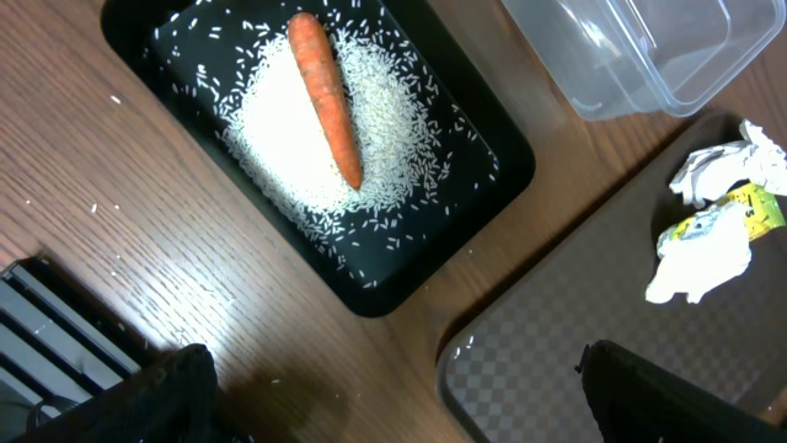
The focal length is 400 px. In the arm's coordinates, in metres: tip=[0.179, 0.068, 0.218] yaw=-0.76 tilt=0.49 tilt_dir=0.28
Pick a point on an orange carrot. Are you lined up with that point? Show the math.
Orange carrot: pixel (310, 44)
Going straight down, the gripper lands at: (321, 254)
Offset right in the image: about -0.010 m
Offset up in the image: about 0.150 m
Image right, in the arm's axes = (cos(yaw), sin(yaw)) = (cos(-0.76), sin(-0.76)) = (0.725, -0.689)
Image up, in the arm's axes = (-sin(yaw), cos(yaw)) = (0.689, 0.725)
Move = offset right * image right + offset up * image up = -0.010 * (0.725, -0.689) + 0.150 * (0.689, 0.725) = (0.096, 0.116) m
Target = tip + move = (0.179, 0.068) + (0.096, 0.116) = (0.275, 0.184) m
Distance to move = sqrt(0.096^2 + 0.116^2) = 0.151 m
Lined up (within 0.02 m)? 0.151 >= 0.02, so no
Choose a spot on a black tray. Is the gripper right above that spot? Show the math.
Black tray: pixel (496, 154)
Going straight down, the gripper lands at: (321, 254)
Offset right in the image: about 0.146 m
Offset up in the image: about 0.084 m
Image right, in the arm's axes = (cos(yaw), sin(yaw)) = (cos(-0.76), sin(-0.76)) = (0.725, -0.689)
Image up, in the arm's axes = (-sin(yaw), cos(yaw)) = (0.689, 0.725)
Move = offset right * image right + offset up * image up = 0.146 * (0.725, -0.689) + 0.084 * (0.689, 0.725) = (0.164, -0.040) m
Target = tip + move = (0.179, 0.068) + (0.164, -0.040) = (0.343, 0.028) m
Distance to move = sqrt(0.164^2 + (-0.040)^2) = 0.169 m
Lined up (within 0.02 m)? 0.169 >= 0.02, so no
